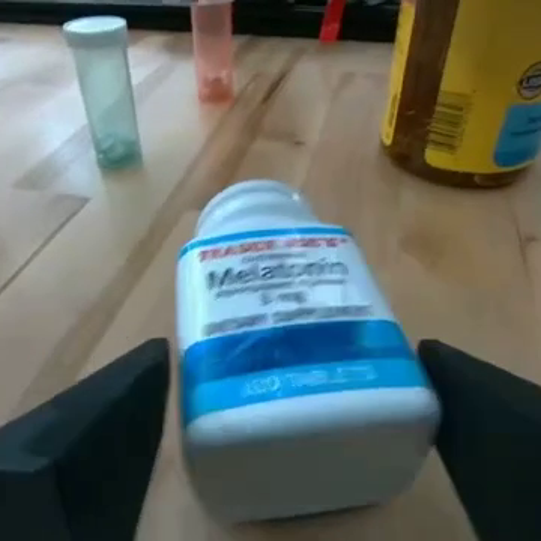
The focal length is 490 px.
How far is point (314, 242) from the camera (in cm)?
12.3
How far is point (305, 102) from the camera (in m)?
0.30
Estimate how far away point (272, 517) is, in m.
0.10
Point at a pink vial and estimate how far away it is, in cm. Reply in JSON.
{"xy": [214, 54], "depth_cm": 28.9}
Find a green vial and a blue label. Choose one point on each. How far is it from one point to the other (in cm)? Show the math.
Green vial: pixel (104, 87), depth ~ 21.4 cm
Blue label: pixel (295, 334), depth ~ 9.8 cm
Gap across the image ~ 12.0 cm
Depth gap = 21.4 - 9.8 = 11.6 cm
Straight-line distance = sqrt(gap across the image**2 + depth gap**2) = sqrt(12.0**2 + 11.6**2) = 16.7 cm
